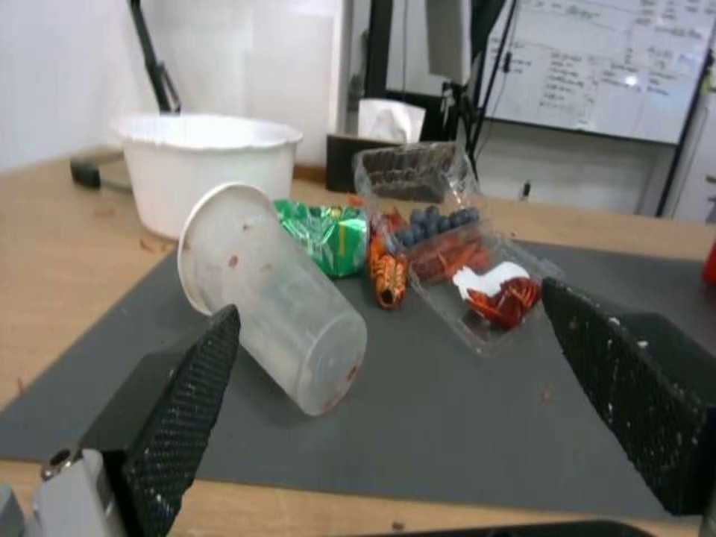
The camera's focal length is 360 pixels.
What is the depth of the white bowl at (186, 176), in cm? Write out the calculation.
Physical span ≈ 18.5 cm
Edges: (129, 176), (291, 176)
Span in pixels = 291 − 129 = 162 px
Distance from the camera = focal length × physical span / span in pixels = 360 × 18.5 / 162 = 41.1 cm
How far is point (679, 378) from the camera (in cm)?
7.1
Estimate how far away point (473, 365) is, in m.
0.30
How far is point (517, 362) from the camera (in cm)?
30.8
